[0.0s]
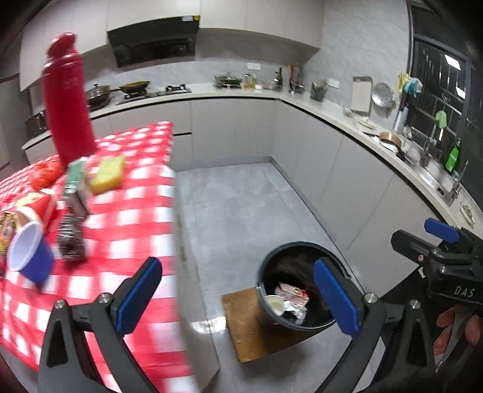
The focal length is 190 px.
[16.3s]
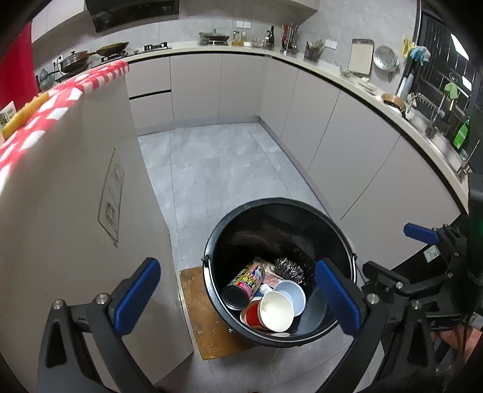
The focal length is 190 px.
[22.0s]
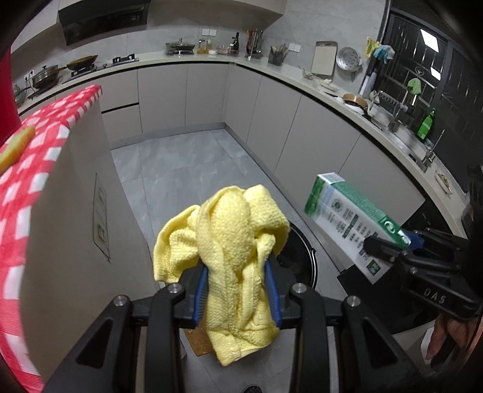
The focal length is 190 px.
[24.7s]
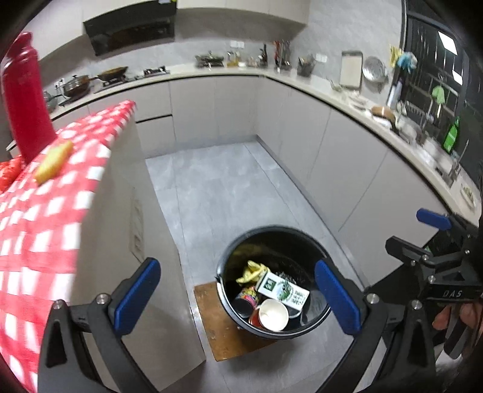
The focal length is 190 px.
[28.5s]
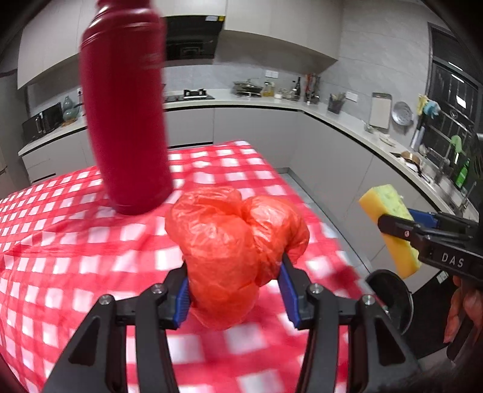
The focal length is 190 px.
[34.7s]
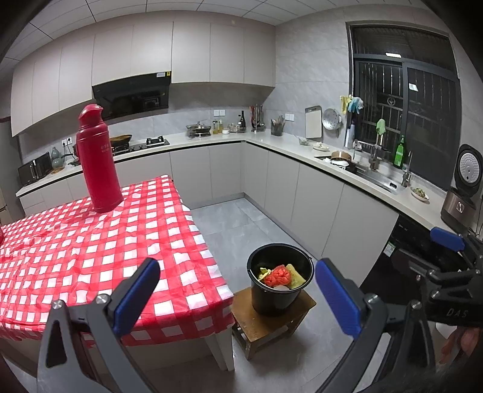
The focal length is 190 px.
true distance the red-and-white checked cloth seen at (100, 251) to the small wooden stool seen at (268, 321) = 67 centimeters.
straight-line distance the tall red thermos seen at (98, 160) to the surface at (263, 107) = 252 centimeters.
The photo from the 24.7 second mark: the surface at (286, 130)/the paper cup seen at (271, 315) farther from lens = The surface at (286, 130).
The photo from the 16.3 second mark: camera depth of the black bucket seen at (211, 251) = 25 centimeters.
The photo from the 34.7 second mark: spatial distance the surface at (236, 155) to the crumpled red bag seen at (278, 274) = 174 centimeters.
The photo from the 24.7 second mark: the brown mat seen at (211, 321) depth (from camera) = 46 centimeters.
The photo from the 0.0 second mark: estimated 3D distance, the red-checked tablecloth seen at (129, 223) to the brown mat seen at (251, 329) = 50 centimeters.
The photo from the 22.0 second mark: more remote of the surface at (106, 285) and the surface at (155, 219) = The surface at (155, 219).
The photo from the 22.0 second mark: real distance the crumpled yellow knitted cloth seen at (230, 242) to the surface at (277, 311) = 4 centimeters.
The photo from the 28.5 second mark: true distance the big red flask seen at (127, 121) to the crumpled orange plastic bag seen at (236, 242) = 22 centimeters.
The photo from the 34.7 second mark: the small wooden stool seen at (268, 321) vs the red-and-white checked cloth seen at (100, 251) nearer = The red-and-white checked cloth.
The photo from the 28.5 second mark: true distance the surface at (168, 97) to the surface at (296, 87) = 139 centimeters.
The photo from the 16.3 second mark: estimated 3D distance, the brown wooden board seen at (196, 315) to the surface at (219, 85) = 169 centimeters.
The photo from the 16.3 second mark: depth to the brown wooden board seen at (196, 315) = 39 centimeters.
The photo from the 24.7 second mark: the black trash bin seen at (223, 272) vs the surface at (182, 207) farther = The surface at (182, 207).
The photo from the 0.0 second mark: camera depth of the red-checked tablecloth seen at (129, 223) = 23 centimeters.
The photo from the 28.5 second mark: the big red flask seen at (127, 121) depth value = 19 centimeters.
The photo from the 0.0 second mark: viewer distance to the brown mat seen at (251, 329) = 50 centimeters.
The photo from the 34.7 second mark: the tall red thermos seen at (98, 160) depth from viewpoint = 48 centimeters.
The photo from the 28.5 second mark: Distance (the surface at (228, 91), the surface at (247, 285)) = 213 centimeters.
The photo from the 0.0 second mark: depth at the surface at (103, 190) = 27 centimeters.
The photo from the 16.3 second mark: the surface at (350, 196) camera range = 92 centimeters.
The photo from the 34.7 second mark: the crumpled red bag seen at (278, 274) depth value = 61 centimeters.
